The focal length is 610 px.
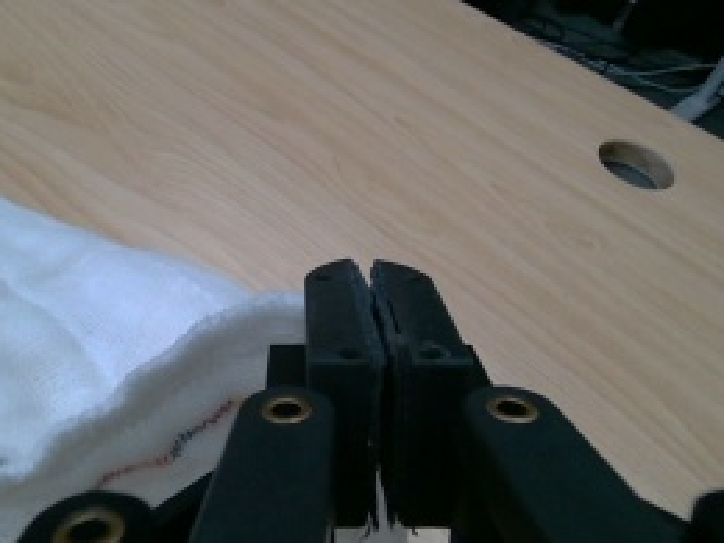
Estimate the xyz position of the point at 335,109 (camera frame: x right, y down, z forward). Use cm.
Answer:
(-1.7, -10.1, 37.9)

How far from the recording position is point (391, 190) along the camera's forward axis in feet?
1.110

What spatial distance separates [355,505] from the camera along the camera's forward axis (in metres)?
0.078

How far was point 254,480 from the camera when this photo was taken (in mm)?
59

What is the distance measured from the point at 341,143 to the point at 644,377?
0.201m

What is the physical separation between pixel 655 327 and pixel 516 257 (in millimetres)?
74

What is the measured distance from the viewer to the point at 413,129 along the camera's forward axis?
38.1 cm

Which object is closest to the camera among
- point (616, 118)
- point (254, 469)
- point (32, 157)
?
point (254, 469)

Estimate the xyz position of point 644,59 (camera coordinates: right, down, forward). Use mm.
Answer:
(881, -665, 1962)

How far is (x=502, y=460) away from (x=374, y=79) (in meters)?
0.379

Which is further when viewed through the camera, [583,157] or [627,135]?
[627,135]

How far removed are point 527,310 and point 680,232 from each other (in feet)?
0.421

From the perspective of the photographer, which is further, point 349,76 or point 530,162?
point 349,76

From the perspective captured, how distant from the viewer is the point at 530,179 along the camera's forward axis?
14.56 inches

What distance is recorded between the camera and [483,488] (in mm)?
67

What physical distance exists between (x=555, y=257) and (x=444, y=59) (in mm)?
193

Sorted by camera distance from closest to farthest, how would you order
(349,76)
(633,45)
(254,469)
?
(254,469) → (349,76) → (633,45)

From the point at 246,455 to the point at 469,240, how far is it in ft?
0.894

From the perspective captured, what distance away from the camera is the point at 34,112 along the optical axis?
1.062 feet

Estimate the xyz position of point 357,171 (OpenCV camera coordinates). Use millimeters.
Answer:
(-3, -57, 345)

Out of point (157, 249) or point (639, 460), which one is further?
point (157, 249)

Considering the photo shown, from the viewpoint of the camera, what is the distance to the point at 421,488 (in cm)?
8.0

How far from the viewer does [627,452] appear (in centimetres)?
25.9
